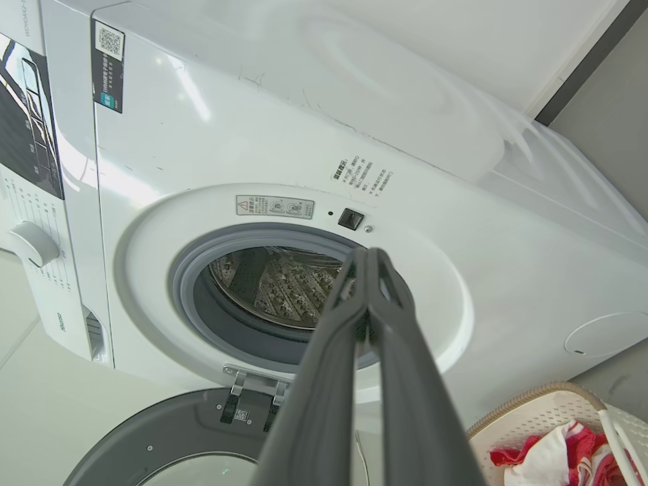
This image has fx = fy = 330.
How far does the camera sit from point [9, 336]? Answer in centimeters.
In camera coordinates, point [9, 336] has a depth of 116.9 centimeters.
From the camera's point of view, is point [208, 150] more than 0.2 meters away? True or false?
True.
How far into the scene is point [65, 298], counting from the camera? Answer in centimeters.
Along the camera's viewing axis, point [65, 298] is 50.8 centimeters out.
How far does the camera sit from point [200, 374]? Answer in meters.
In camera coordinates, point [200, 374] has a depth of 0.615 meters.
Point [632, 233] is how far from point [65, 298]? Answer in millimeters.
The direct distance between point [65, 298] and point [632, 233] works out to 794 millimeters.
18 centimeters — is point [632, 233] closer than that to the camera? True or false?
False.
